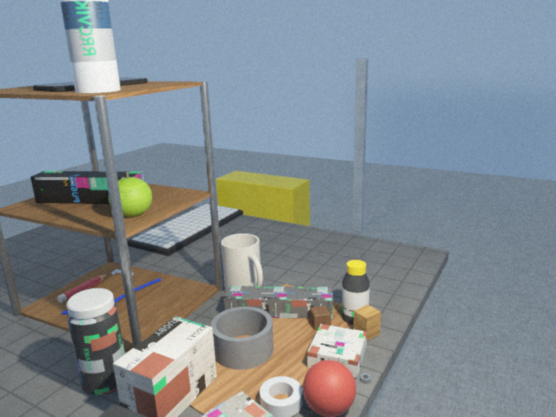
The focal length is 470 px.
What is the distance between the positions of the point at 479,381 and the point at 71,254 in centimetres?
161.5

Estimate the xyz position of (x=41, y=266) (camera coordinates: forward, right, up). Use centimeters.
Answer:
(102.6, -51.6, -12.6)

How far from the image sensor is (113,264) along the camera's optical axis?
3.308 feet

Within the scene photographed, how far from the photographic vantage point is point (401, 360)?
2.014 metres

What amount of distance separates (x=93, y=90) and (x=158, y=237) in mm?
530

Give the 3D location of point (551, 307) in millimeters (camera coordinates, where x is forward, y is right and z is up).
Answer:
(2367, 1375, -500)

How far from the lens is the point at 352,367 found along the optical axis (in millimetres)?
646

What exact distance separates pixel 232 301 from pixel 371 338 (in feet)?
0.772

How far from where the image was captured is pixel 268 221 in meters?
1.237

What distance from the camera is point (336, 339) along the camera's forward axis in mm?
688

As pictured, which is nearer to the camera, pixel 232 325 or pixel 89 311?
pixel 89 311

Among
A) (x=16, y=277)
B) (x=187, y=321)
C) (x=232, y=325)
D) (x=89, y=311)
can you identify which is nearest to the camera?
(x=89, y=311)

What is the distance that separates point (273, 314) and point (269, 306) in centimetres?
1.6

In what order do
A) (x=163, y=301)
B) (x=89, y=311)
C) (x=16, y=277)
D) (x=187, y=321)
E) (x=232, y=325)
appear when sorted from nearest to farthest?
(x=89, y=311)
(x=187, y=321)
(x=232, y=325)
(x=163, y=301)
(x=16, y=277)

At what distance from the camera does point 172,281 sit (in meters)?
0.929

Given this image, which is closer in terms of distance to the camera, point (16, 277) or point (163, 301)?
point (163, 301)

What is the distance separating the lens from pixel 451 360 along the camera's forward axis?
6.575 ft

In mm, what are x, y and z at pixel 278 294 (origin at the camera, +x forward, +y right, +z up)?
(798, 1, -147)

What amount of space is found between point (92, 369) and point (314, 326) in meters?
0.334

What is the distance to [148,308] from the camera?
2.733 ft

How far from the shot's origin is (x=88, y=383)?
0.626 metres

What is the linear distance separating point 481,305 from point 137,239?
6.365 feet

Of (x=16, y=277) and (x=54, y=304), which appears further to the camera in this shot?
(x=16, y=277)
